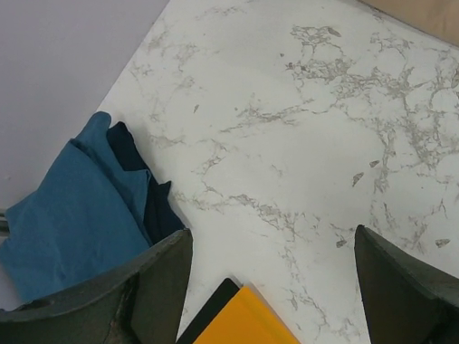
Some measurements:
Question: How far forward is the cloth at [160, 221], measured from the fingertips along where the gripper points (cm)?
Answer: Still 15.2 cm.

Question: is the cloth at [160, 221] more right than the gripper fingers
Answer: No.

